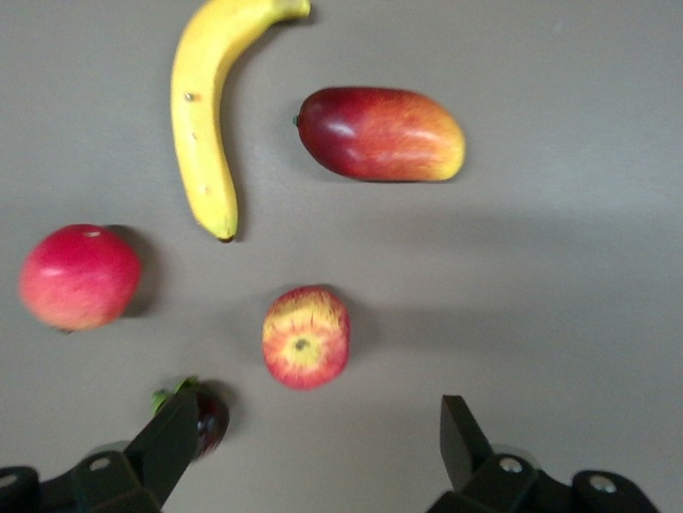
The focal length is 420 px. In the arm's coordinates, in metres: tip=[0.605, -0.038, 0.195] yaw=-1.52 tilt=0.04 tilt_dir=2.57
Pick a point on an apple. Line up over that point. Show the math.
Apple: pixel (306, 337)
Going straight down, the gripper lands at: (335, 325)
Offset right in the image ≈ -0.020 m
Offset up in the image ≈ -0.007 m
Image right, in the arm's axes = (cos(yaw), sin(yaw)) = (cos(-1.52), sin(-1.52)) = (0.051, -0.999)
Image up, in the arm's axes = (-sin(yaw), cos(yaw)) = (0.999, 0.051)
Move = offset right * image right + offset up * image up = -0.020 * (0.051, -0.999) + (-0.007) * (0.999, 0.051) = (-0.008, 0.020) m
New position = tip + move = (0.605, -0.038) + (-0.008, 0.020) = (0.597, -0.018) m
Distance to move = sqrt((-0.008)^2 + 0.020^2) = 0.022 m
Lined up to begin with (within 0.02 m)? 0.022 >= 0.02, so no
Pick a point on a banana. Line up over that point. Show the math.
Banana: pixel (203, 117)
Going straight down, the gripper lands at: (335, 325)
Offset right in the image ≈ -0.093 m
Offset up in the image ≈ 0.151 m
Image right, in the arm's axes = (cos(yaw), sin(yaw)) = (cos(-1.52), sin(-1.52)) = (0.051, -0.999)
Image up, in the arm's axes = (-sin(yaw), cos(yaw)) = (0.999, 0.051)
Move = offset right * image right + offset up * image up = -0.093 * (0.051, -0.999) + 0.151 * (0.999, 0.051) = (0.146, 0.101) m
New position = tip + move = (0.605, -0.038) + (0.146, 0.101) = (0.751, 0.063) m
Distance to move = sqrt(0.146^2 + 0.101^2) = 0.178 m
Lined up to begin with (within 0.02 m)? 0.178 >= 0.02, so no
